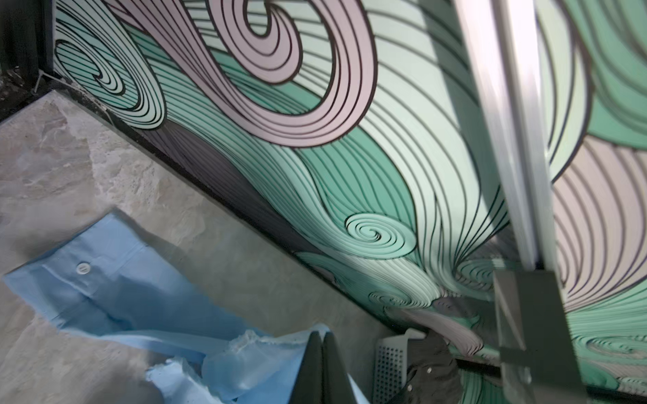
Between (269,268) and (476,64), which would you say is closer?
(476,64)

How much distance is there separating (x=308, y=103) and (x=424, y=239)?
0.259m

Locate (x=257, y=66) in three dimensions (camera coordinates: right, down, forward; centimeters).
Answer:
(-6.2, -11.8, 21.9)

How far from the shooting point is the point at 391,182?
287 millimetres

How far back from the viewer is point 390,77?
0.194 m

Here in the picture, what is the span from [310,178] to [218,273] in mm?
207

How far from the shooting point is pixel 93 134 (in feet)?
0.925

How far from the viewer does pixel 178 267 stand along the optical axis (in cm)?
32.3

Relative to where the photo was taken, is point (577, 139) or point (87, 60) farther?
point (87, 60)

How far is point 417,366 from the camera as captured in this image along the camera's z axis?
690 millimetres

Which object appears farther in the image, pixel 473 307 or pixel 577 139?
pixel 473 307

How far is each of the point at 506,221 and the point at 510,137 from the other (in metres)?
0.153

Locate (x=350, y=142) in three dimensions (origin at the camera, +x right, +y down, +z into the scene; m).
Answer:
(0.029, -0.061, 0.256)

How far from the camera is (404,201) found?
30.7 centimetres

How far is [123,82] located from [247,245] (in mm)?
267

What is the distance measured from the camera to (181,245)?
0.331m

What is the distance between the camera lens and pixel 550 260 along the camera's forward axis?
0.817ft

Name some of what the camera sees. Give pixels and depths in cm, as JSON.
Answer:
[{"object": "light blue shirt", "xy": [115, 286], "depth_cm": 25.8}]
